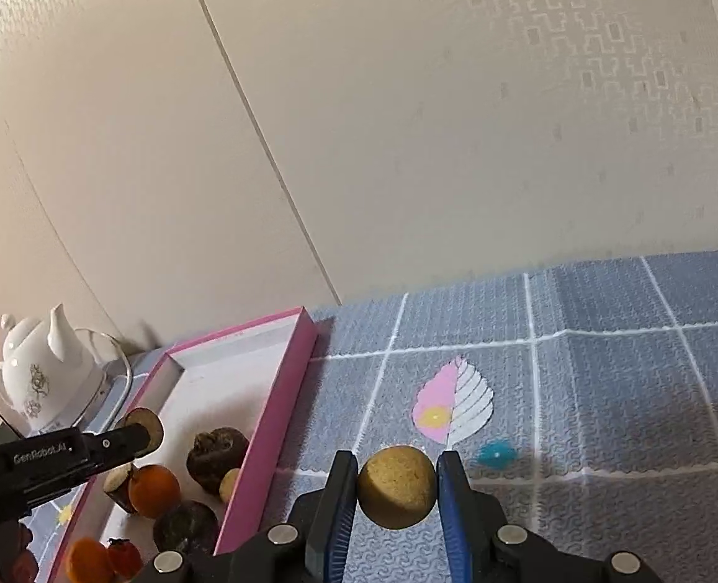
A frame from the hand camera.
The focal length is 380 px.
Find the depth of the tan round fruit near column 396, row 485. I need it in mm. 101 millimeters from the camera.
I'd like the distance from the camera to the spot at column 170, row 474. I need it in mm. Looks like 222 millimeters.
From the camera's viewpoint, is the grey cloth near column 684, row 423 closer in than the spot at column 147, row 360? Yep.
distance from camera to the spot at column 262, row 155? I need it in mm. Depth: 318 millimeters.
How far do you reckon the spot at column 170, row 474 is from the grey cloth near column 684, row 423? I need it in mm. They're about 319 millimeters apart.
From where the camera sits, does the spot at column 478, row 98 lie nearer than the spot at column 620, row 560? Nope.
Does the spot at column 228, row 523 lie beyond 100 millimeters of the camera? Yep.
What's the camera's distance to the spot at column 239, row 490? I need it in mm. 182 millimeters from the camera.
